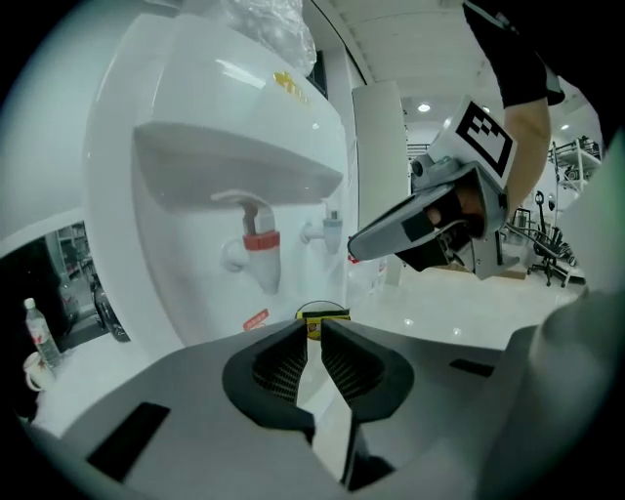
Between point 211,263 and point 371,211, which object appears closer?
point 211,263

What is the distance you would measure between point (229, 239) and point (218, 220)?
0.065ft

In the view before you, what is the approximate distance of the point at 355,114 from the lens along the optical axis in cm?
109.2

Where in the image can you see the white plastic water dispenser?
[196,147]

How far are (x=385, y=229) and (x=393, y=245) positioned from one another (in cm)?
1.6

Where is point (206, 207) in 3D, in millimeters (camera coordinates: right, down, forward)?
(-85, -34, 102)

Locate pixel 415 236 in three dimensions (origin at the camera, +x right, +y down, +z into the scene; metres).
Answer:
(0.087, -0.010, 0.108)

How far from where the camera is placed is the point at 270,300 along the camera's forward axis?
175mm

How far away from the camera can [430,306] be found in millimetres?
960

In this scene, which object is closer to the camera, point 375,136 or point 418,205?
point 418,205

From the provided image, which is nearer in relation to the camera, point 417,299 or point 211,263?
point 211,263

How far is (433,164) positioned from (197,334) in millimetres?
282

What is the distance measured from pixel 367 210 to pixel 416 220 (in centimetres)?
135.1

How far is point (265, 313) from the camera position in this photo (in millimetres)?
169

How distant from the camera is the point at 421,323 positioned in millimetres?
804

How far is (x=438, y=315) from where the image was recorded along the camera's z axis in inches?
33.06

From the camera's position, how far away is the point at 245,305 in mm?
144

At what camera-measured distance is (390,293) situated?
1.180 m
